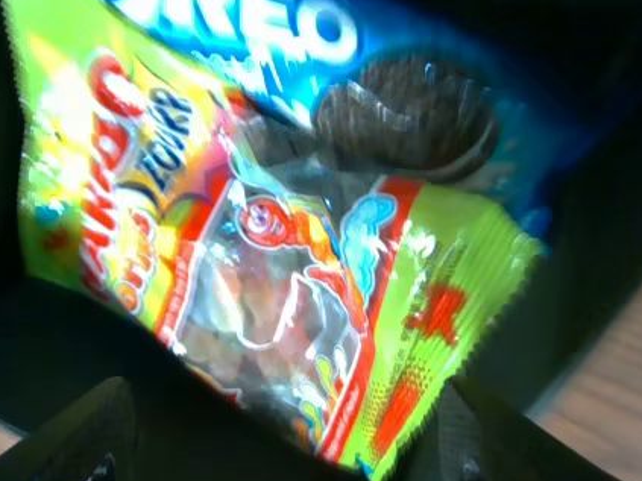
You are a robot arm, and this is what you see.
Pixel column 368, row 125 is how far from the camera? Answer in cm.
12.6 cm.

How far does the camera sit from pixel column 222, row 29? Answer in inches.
5.0 in.

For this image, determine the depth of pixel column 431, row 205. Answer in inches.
4.7 in.

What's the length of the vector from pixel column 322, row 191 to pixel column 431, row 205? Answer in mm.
30 mm.

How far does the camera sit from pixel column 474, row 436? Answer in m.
0.082 m.

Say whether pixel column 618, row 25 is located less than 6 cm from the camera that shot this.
No.

